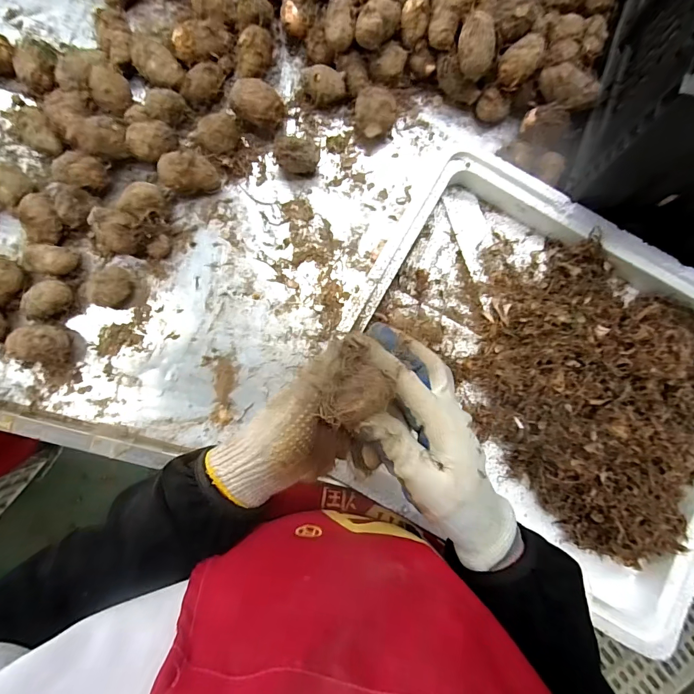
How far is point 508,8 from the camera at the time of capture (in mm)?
416

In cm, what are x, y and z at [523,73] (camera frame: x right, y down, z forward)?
(19.2, -29.8, 43.5)

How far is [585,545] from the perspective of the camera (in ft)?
1.364

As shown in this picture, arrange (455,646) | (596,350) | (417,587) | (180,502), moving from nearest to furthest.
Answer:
(455,646), (417,587), (180,502), (596,350)

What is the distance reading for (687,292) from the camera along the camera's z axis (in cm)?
44.1

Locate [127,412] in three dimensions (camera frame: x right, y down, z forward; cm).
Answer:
(-24.9, 7.5, 45.2)

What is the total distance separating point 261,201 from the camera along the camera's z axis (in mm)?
475

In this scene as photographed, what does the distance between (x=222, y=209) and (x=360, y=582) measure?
0.416m

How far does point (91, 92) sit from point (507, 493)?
0.631 m

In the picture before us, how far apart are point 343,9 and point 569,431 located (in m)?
0.497

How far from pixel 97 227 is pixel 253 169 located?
18.3 cm

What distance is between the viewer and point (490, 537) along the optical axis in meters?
0.271

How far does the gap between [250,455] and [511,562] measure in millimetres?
194

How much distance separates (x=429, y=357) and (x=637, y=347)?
0.245 meters

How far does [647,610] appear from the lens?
399mm

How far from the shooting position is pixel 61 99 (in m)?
0.430

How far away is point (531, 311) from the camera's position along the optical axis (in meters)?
0.420

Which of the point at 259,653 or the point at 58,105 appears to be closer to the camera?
the point at 259,653

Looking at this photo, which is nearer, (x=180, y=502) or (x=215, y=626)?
(x=215, y=626)

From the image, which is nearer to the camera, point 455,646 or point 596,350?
point 455,646

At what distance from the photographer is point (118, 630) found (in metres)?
0.182

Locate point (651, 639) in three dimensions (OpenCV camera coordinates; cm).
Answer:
(29.2, 28.1, 38.3)

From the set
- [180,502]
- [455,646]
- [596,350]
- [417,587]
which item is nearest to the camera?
[455,646]
